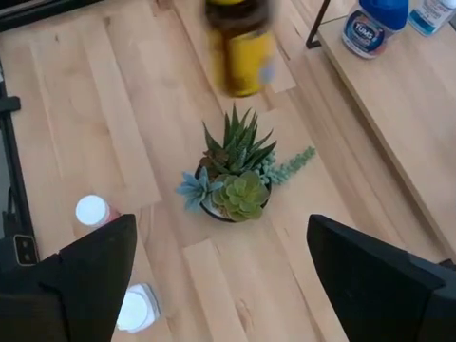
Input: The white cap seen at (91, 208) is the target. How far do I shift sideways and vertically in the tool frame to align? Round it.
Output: left 14 cm and down 12 cm
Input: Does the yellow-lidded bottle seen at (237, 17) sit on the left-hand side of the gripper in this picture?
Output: no
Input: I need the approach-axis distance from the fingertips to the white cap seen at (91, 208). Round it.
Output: 25 cm
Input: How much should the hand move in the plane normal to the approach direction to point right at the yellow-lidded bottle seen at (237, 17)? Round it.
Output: right 3 cm and up 9 cm
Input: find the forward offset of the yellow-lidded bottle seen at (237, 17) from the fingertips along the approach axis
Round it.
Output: 21 cm
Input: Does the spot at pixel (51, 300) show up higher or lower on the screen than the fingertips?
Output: lower
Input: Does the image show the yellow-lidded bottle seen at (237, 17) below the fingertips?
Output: no
